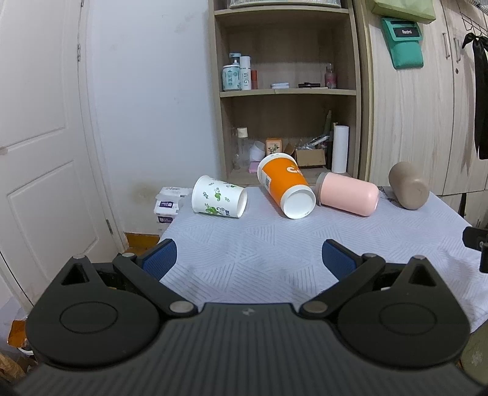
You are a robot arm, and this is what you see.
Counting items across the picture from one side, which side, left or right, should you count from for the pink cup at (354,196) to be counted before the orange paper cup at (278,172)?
Right

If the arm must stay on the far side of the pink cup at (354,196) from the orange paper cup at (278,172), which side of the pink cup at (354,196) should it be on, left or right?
Right

